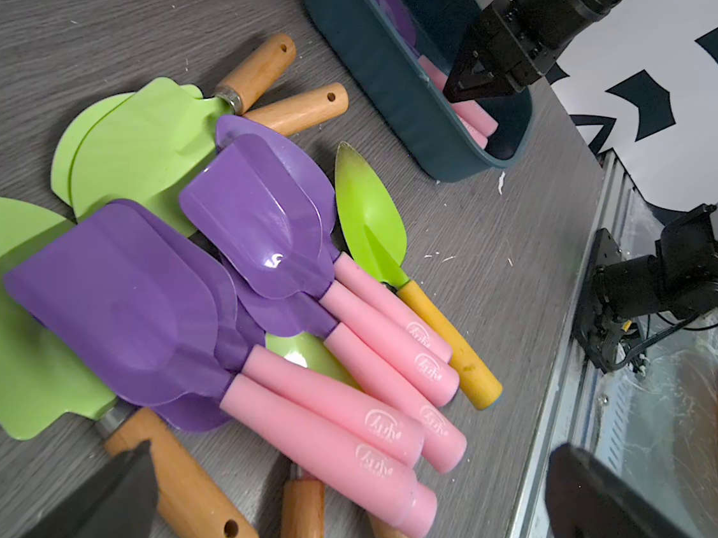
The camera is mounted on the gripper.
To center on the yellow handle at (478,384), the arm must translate right.
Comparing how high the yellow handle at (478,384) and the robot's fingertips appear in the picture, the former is higher.
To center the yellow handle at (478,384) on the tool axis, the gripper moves 0.096 meters right and 0.137 meters down.
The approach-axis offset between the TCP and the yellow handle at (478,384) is 0.162 meters.
